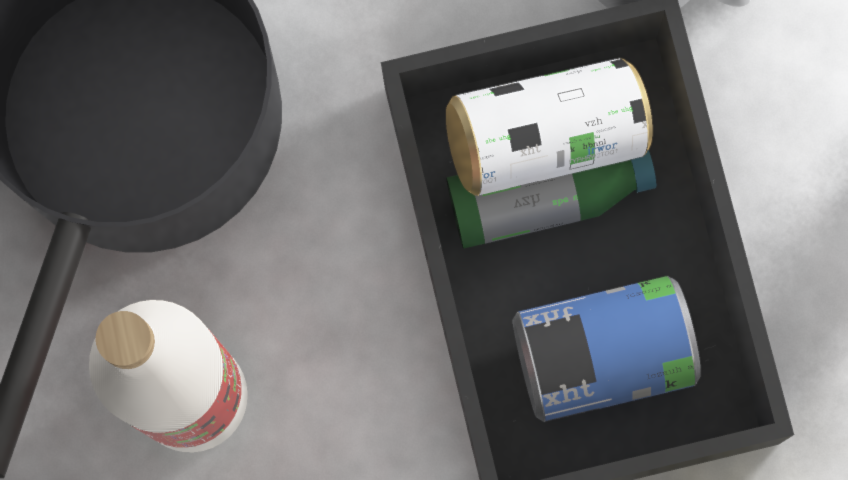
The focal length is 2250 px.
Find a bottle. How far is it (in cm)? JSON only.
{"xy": [167, 376], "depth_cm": 129.2}
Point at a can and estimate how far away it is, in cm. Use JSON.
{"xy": [548, 126], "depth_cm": 143.1}
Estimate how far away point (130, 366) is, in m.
1.23
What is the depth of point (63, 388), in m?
1.52
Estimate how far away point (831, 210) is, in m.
1.53
